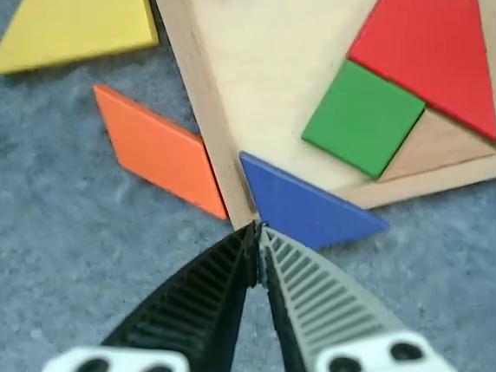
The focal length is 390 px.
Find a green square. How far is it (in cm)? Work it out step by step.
Position in the image: (365, 119)
Opposite edges: (323, 96), (402, 143)
Size in the image = √((402 − 323)² + (143 − 96)²) = 92 px
Real size ≈ 3.6 cm
Distance from the camera = focal length × real size / size in the image = 390 × 3.6 / 92 = 15.3 cm
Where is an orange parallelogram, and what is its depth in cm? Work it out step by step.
Position in the image: (160, 152)
Opposite edges: (145, 179), (176, 124)
Size in the image = √((176 − 145)² + (179 − 124)²) = 63 px
Real size ≈ 2.6 cm
Distance from the camera = focal length × real size / size in the image = 390 × 2.6 / 63 = 16.1 cm
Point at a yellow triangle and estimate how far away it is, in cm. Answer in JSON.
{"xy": [78, 13], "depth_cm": 14.6}
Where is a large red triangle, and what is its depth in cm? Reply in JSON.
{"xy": [434, 38], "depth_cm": 14.3}
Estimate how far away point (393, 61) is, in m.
0.15
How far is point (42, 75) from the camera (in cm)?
16.1
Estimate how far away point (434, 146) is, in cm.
15.3
